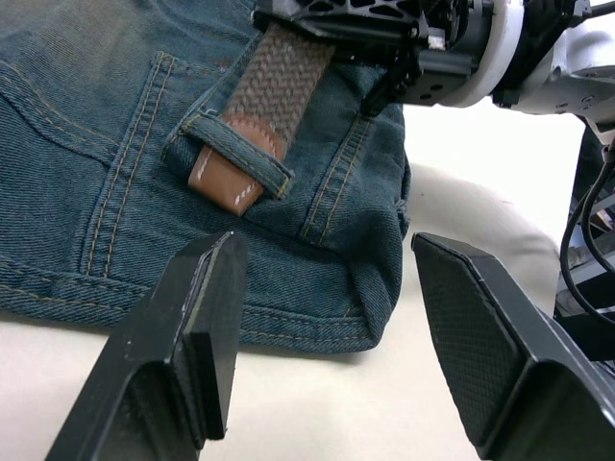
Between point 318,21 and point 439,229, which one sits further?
point 439,229

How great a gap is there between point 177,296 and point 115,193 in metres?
0.101

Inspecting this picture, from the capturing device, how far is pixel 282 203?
165mm

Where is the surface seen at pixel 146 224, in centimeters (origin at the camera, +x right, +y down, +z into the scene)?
(-6.1, -0.2, 14.7)

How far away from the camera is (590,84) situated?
0.192 meters

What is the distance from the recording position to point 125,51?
186mm

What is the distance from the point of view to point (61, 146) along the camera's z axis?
145 mm

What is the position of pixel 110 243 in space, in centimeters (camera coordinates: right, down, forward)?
(-7.0, 0.5, 13.6)

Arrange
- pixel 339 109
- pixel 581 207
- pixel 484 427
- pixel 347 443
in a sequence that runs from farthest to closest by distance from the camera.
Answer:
pixel 581 207, pixel 339 109, pixel 347 443, pixel 484 427

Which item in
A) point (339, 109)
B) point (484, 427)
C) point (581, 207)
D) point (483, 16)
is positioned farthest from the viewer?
point (581, 207)

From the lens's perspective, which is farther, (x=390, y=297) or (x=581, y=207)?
(x=581, y=207)

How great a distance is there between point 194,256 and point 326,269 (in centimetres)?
10.2

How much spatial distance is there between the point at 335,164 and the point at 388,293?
0.223ft

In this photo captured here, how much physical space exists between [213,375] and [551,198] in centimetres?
38.2

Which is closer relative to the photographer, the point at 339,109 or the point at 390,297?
the point at 390,297

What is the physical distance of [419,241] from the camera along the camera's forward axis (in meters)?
0.095

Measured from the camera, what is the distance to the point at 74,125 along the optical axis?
0.151m

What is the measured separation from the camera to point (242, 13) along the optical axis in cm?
25.1

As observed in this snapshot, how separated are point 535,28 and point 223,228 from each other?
0.576ft

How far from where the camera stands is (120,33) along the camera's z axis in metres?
0.192

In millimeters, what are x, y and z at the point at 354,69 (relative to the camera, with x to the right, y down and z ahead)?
(30, -97, 226)

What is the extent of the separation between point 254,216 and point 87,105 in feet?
0.275

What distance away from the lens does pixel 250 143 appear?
0.528ft
